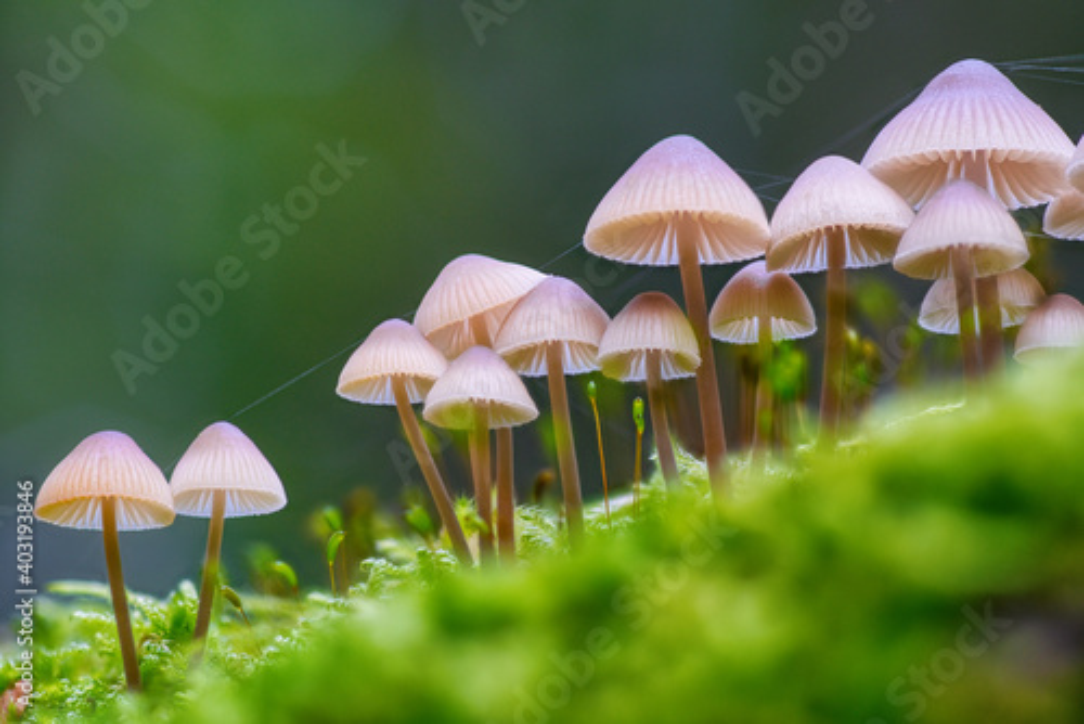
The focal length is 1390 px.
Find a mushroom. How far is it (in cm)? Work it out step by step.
Position in the image: (684, 237)
Endpoints: (666, 141), (718, 488)
Size in pixels = sqrt((718 - 666)**2 + (488 - 141)**2) = 351 px
Real size ~ 4.0 cm
Distance = focal length * real size / size in pixels = 1390 * 4.0 / 351 = 15.8 cm
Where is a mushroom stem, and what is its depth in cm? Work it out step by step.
Position in the image: (705, 350)
Endpoints: (684, 217), (720, 493)
Size in pixels = sqrt((720 - 684)**2 + (493 - 217)**2) = 278 px
Real size ~ 3.2 cm
Distance = focal length * real size / size in pixels = 1390 * 3.2 / 278 = 16.0 cm
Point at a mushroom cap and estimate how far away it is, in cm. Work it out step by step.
Position in the image: (972, 139)
Endpoints: (876, 137), (1072, 144)
Size in pixels = sqrt((1072 - 876)**2 + (144 - 137)**2) = 196 px
Real size ~ 2.1 cm
Distance = focal length * real size / size in pixels = 1390 * 2.1 / 196 = 14.9 cm
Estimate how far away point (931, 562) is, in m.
0.076
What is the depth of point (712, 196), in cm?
15.4
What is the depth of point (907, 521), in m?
0.077
